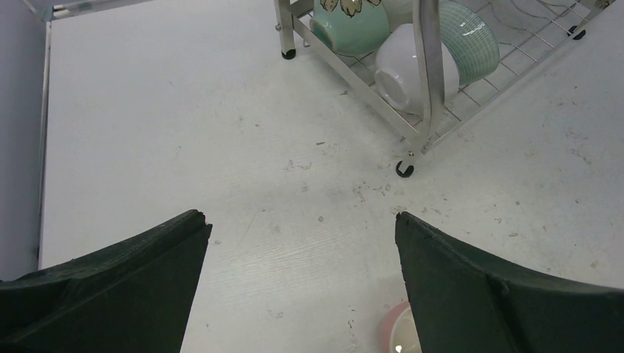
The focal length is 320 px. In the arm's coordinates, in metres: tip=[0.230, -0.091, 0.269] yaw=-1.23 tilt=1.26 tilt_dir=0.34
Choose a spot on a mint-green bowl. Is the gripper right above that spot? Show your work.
Mint-green bowl: pixel (469, 40)
Where the gripper would land: (310, 271)
Gap right in the image ≈ 0.181 m
Gap up in the image ≈ 0.242 m
Image right, in the arm's axes = (cos(yaw), sin(yaw)) = (cos(-1.23), sin(-1.23)) = (0.334, -0.942)
Image up, in the arm's axes = (-sin(yaw), cos(yaw)) = (0.942, 0.334)
Move = gap right × image right + gap up × image up = 0.181 × (0.334, -0.942) + 0.242 × (0.942, 0.334) = (0.288, -0.090) m
Goal = tip + move = (0.230, -0.091) + (0.288, -0.090) = (0.518, -0.181) m
Distance to move = √(0.288² + (-0.090)²) = 0.302 m
Lined up (within 0.02 m)? 0.302 ≥ 0.02, so no
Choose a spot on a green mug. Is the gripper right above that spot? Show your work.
Green mug: pixel (349, 25)
Where the gripper would land: (310, 271)
Gap right in the image ≈ 0.049 m
Gap up in the image ≈ 0.278 m
Image right, in the arm's axes = (cos(yaw), sin(yaw)) = (cos(-1.23), sin(-1.23)) = (0.334, -0.942)
Image up, in the arm's axes = (-sin(yaw), cos(yaw)) = (0.942, 0.334)
Move = gap right × image right + gap up × image up = 0.049 × (0.334, -0.942) + 0.278 × (0.942, 0.334) = (0.278, 0.047) m
Goal = tip + move = (0.230, -0.091) + (0.278, 0.047) = (0.508, -0.044) m
Distance to move = √(0.278² + 0.047²) = 0.282 m
Lined up (within 0.02 m)? 0.282 ≥ 0.02, so no
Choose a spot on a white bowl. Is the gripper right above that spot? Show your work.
White bowl: pixel (397, 76)
Where the gripper would land: (310, 271)
Gap right in the image ≈ 0.099 m
Gap up in the image ≈ 0.202 m
Image right, in the arm's axes = (cos(yaw), sin(yaw)) = (cos(-1.23), sin(-1.23)) = (0.334, -0.942)
Image up, in the arm's axes = (-sin(yaw), cos(yaw)) = (0.942, 0.334)
Move = gap right × image right + gap up × image up = 0.099 × (0.334, -0.942) + 0.202 × (0.942, 0.334) = (0.223, -0.026) m
Goal = tip + move = (0.230, -0.091) + (0.223, -0.026) = (0.453, -0.117) m
Distance to move = √(0.223² + (-0.026)²) = 0.225 m
Lined up (within 0.02 m)? 0.225 ≥ 0.02, so no
